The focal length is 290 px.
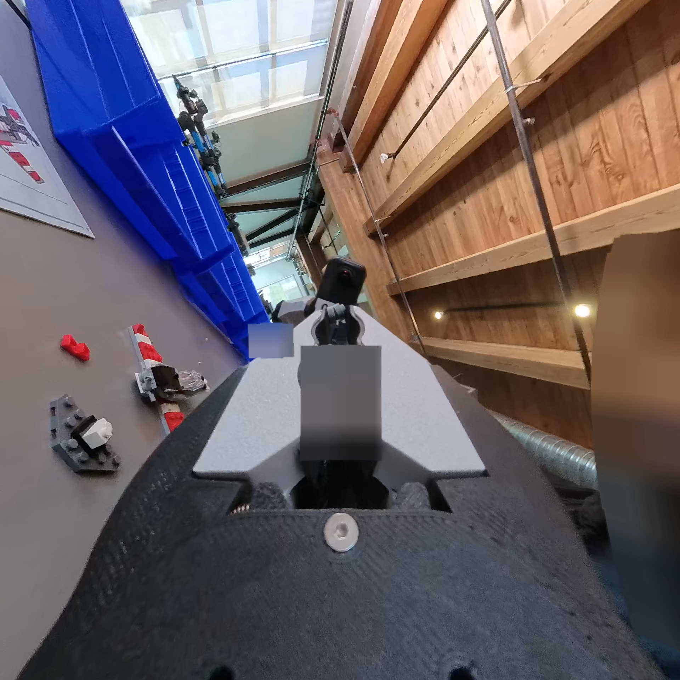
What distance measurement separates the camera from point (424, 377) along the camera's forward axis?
90mm

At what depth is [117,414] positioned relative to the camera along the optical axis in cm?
18.0

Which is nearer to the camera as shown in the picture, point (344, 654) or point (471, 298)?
point (344, 654)

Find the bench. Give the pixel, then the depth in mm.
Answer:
(110, 279), 249 mm

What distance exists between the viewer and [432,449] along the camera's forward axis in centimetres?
6.9

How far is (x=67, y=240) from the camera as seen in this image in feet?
0.692

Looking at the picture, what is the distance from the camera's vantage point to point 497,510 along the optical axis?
0.057m

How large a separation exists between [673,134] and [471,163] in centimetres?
159.3

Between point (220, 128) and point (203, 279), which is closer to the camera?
point (203, 279)

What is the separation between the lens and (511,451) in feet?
0.223

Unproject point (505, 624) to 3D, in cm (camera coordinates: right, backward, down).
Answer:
(2.4, -4.1, 4.0)

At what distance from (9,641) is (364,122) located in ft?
16.539

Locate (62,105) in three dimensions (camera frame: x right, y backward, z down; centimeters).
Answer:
(-26.5, -27.3, -22.4)

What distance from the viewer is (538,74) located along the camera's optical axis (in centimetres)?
191.2

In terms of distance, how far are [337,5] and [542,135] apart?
8.212 feet

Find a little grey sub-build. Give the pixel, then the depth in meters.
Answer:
(335, 319), 0.141 meters

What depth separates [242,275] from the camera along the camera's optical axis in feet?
2.266

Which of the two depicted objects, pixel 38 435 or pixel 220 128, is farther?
pixel 220 128

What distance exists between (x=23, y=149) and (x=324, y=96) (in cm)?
502.6
